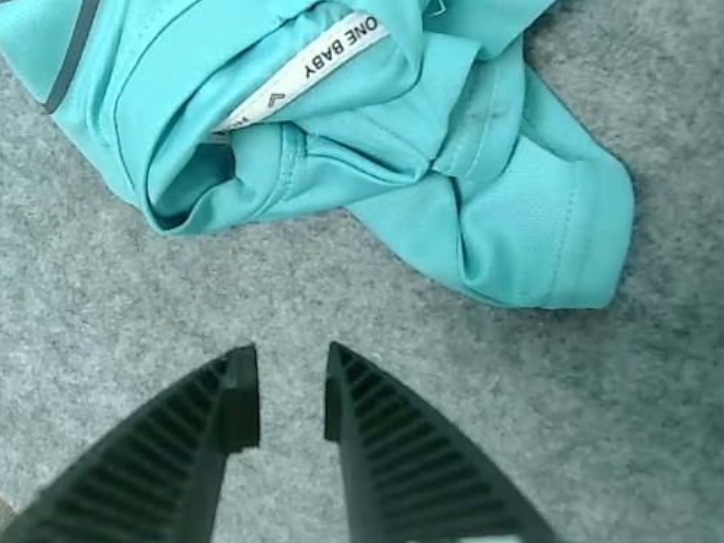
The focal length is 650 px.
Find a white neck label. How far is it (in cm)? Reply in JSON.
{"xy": [356, 32], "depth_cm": 17.2}
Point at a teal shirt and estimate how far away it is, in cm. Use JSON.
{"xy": [144, 18], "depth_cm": 18.4}
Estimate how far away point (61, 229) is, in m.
0.246
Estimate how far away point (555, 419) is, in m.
0.206
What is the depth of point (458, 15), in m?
0.183
